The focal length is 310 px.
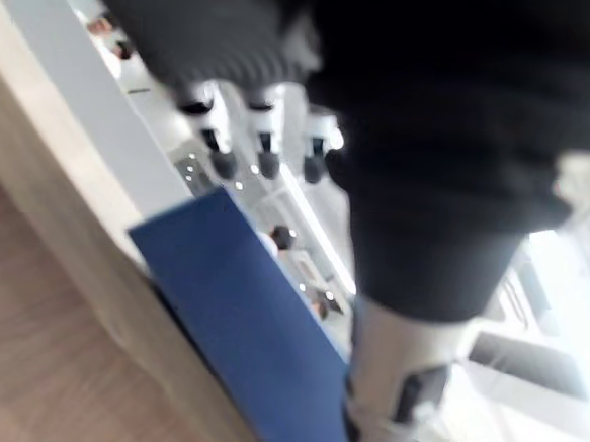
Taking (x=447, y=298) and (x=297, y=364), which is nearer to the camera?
(x=447, y=298)

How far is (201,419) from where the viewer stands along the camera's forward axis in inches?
3.46

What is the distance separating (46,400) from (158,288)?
0.119 feet

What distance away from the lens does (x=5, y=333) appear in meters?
0.076

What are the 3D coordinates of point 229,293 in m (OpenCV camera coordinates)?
(-0.021, 0.023, 0.097)

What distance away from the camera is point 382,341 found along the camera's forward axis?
0.070m

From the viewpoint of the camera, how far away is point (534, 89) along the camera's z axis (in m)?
0.038

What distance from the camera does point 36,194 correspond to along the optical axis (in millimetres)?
83

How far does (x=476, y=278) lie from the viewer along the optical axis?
0.058 meters

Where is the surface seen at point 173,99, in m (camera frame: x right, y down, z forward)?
(-0.039, -0.039, 0.102)

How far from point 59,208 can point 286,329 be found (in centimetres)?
7.0

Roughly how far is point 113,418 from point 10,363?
28mm

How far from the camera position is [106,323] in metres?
0.086

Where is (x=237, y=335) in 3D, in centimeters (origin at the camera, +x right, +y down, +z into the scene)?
(-1.7, 3.4, 9.1)

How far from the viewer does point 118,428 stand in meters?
0.083

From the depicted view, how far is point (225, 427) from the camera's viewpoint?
0.088 meters

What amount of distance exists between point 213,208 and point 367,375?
2.92 inches

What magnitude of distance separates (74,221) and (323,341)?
0.077 m

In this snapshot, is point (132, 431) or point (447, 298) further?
point (132, 431)

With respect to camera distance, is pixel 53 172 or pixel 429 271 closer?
pixel 429 271

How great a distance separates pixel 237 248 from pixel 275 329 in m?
0.030
